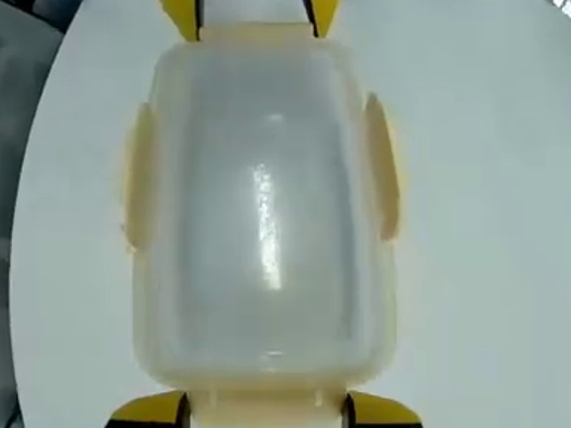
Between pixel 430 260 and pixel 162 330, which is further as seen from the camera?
pixel 430 260

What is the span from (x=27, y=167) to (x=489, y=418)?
17.28 inches

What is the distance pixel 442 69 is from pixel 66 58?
1.251 feet

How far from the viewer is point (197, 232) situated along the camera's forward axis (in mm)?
197

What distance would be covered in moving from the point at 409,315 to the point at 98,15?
43.3 cm

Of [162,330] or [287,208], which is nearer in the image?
[162,330]

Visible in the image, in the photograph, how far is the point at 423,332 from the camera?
183mm

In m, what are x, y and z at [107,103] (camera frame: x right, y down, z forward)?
(-0.149, -0.099, 0.225)

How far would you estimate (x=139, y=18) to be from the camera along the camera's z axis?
260 mm

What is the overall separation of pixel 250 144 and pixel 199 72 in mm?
80

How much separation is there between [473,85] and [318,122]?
0.17 m

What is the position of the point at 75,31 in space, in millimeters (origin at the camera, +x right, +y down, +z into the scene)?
(-237, -223, 258)

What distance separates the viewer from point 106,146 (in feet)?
0.70

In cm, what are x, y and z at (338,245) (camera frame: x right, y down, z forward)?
(3.4, 2.0, 19.8)

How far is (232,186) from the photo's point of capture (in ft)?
0.69

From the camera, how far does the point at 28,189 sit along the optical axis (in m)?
0.20

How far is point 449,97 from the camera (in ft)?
0.79

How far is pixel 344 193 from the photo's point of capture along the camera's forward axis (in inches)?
8.43

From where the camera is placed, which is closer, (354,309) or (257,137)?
(354,309)

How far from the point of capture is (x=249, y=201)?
0.21m

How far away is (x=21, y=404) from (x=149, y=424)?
207mm
